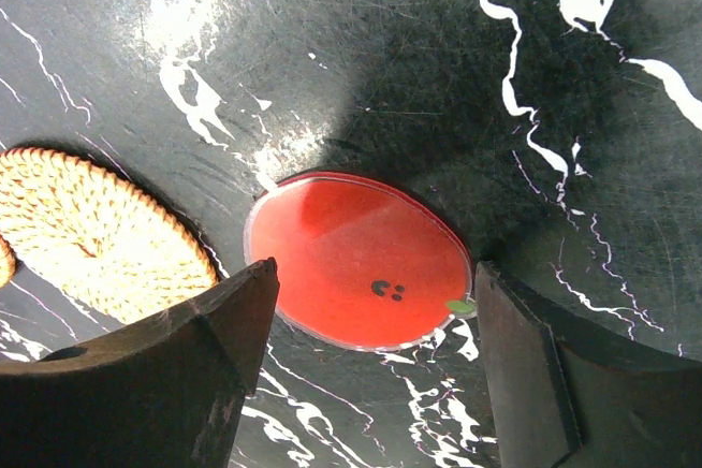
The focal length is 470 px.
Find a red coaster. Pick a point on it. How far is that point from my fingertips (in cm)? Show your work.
Where the fingertips would meet: pixel (372, 270), depth ≈ 14.9 cm
Red coaster: pixel (371, 258), depth ≈ 15.7 cm
Ahead = object depth - fingertip depth = 15.7 - 14.9 = 0.8 cm
Right of the fingertips ≈ -0.1 cm
Down from the fingertips ≈ -0.3 cm
Straight-line distance = √(ahead² + right² + down²) = √(0.8² + (-0.1)² + (-0.3)²) = 0.9 cm
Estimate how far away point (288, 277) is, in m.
0.174
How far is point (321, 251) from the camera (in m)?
0.161
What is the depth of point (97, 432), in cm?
6.0
